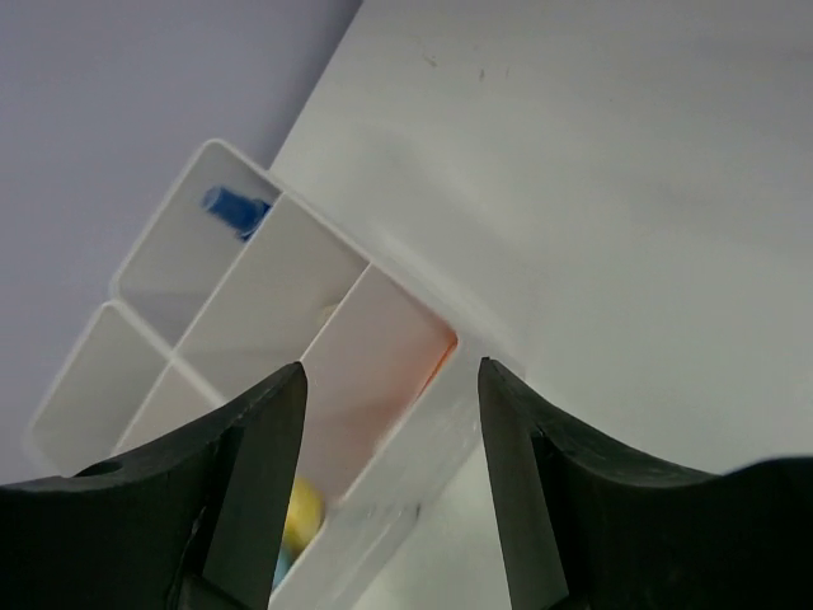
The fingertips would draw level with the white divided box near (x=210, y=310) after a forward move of 75 millimeters.
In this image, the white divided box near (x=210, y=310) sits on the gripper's left.
